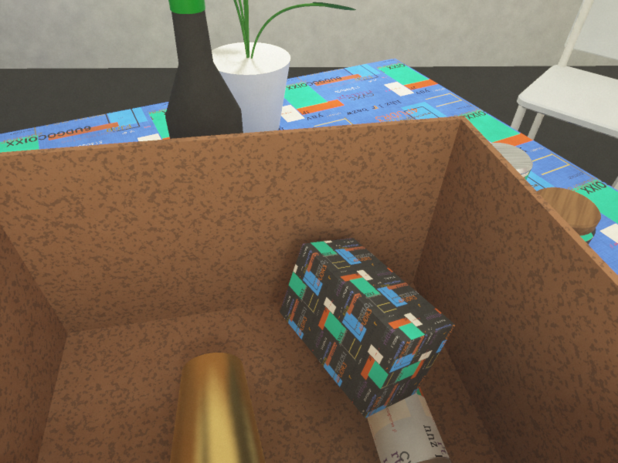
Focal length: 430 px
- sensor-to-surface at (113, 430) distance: 38.3cm.
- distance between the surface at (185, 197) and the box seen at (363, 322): 18.2cm.
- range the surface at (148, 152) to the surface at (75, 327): 23.4cm.
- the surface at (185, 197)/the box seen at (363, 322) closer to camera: The box seen at (363, 322).
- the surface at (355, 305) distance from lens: 32.3cm.
